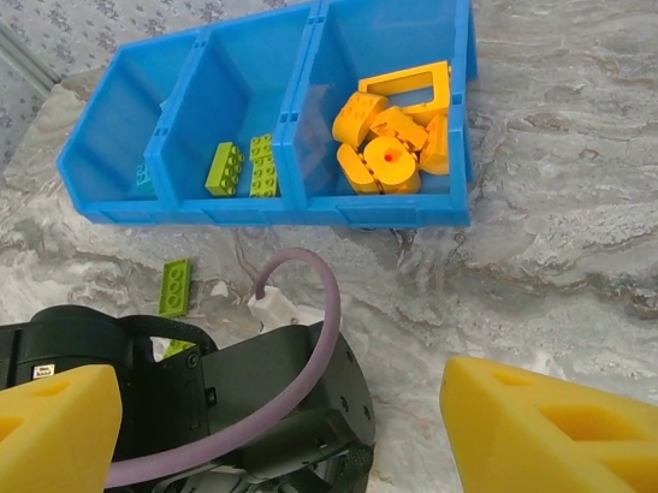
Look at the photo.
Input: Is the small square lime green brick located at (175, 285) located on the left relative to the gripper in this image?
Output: Yes.
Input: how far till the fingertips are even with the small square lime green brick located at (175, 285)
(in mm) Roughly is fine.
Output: About 363 mm.
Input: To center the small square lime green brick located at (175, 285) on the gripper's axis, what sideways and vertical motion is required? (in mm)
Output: 110 mm left, 230 mm down.
